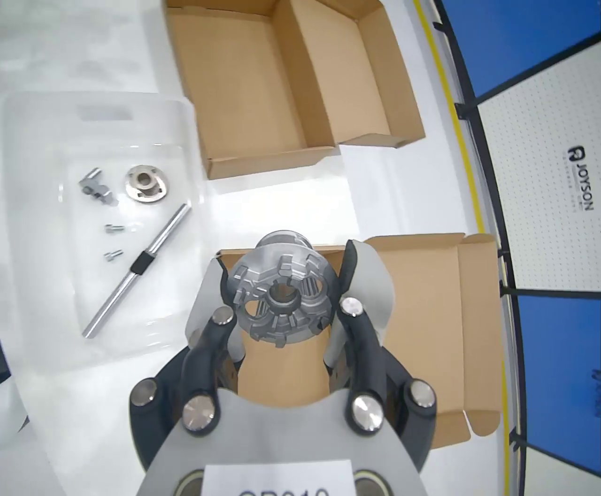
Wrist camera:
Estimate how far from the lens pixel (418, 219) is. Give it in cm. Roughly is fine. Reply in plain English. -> Pixel (418, 219) has a depth from the camera of 145 cm.
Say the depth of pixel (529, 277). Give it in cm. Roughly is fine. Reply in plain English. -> From the lens, pixel (529, 277) is about 154 cm away.
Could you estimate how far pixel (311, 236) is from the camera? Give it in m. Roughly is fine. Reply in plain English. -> The camera sees pixel (311, 236) at a depth of 0.43 m.
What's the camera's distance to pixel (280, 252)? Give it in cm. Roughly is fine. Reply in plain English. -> In camera coordinates, pixel (280, 252) has a depth of 10 cm.
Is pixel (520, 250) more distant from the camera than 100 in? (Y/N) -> N
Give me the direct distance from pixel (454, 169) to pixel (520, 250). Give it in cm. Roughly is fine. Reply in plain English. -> Measured in 3D, the distance from pixel (454, 169) to pixel (520, 250) is 77 cm.
